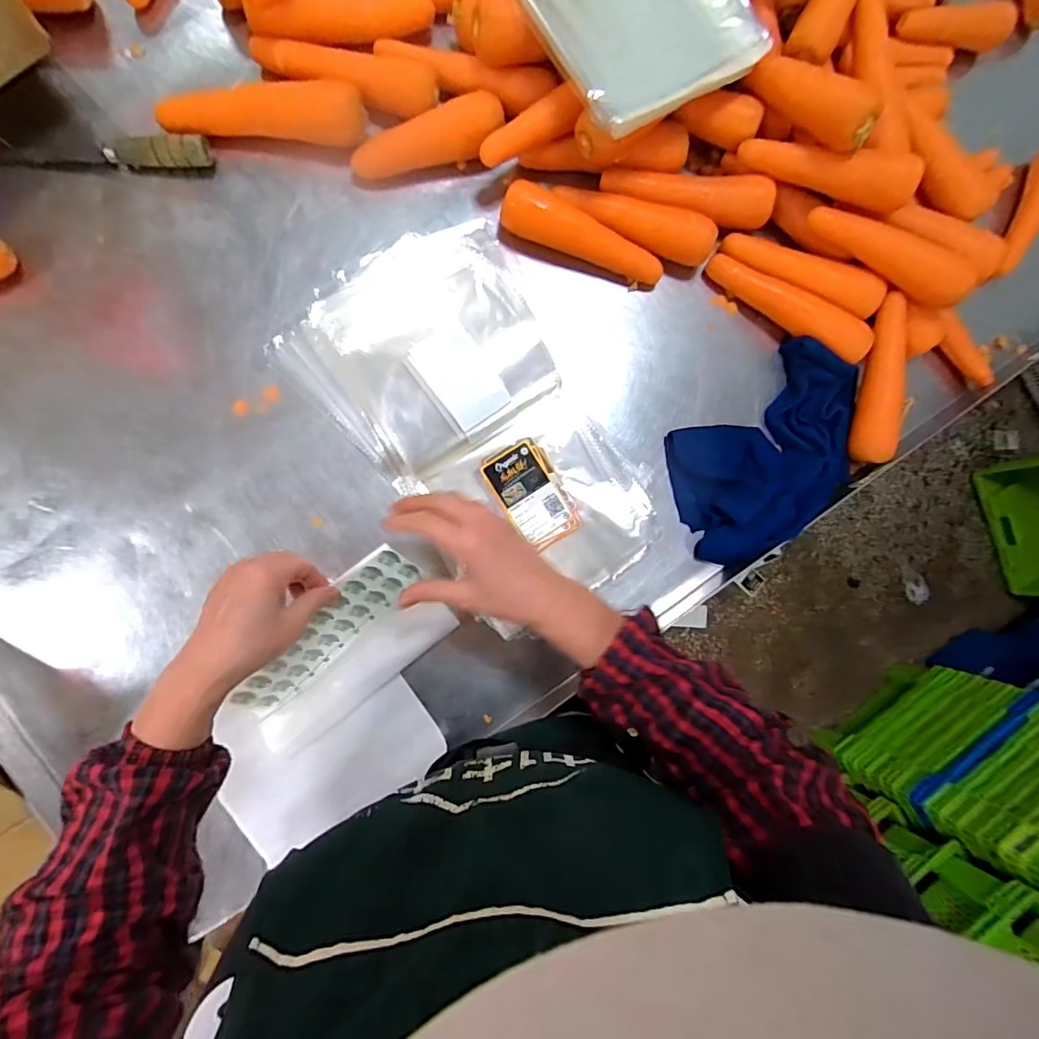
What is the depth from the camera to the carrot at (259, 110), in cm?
51.1
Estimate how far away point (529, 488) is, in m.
0.537
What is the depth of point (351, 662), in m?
0.474
